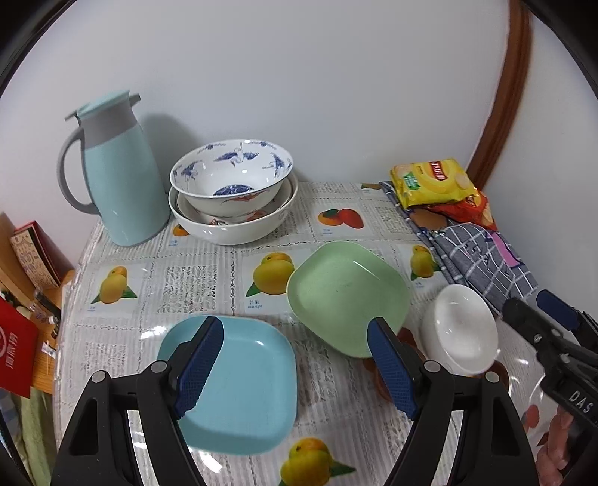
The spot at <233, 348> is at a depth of 8.9 in.
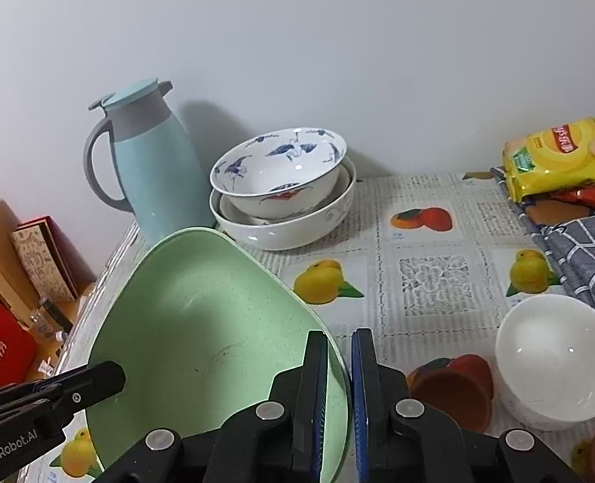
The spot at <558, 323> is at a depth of 9.7 in.
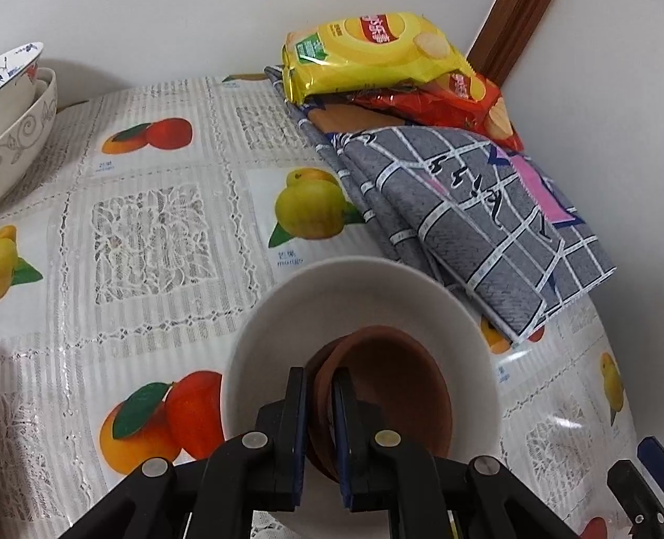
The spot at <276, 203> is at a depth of 8.7 in.
